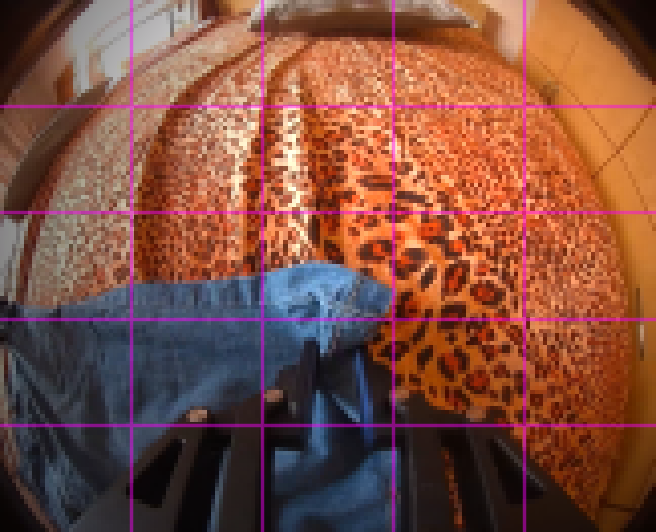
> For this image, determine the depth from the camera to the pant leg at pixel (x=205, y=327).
13.2 cm
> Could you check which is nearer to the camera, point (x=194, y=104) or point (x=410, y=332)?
Point (x=410, y=332)
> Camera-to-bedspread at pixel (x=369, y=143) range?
19.2 cm
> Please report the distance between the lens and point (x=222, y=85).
24.9 cm
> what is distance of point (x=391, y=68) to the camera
25.4 cm
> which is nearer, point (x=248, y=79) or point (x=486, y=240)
Point (x=486, y=240)
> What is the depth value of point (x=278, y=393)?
7.7 cm
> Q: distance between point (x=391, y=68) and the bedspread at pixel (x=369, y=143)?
19.8 cm
